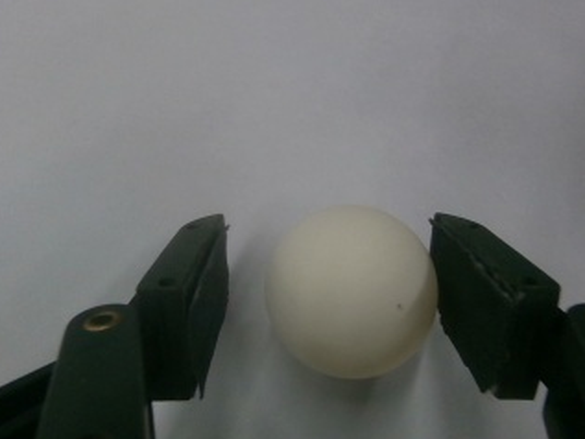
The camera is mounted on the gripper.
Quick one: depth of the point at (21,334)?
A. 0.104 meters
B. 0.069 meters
A.
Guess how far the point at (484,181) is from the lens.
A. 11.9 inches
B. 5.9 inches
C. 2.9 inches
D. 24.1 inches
B.
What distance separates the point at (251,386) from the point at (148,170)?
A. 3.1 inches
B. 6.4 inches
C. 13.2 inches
A.
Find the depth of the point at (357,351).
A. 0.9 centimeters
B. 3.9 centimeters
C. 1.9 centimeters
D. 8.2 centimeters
D.
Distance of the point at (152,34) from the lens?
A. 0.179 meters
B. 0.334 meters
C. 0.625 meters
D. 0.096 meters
A.
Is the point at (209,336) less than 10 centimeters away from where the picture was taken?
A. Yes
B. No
A.
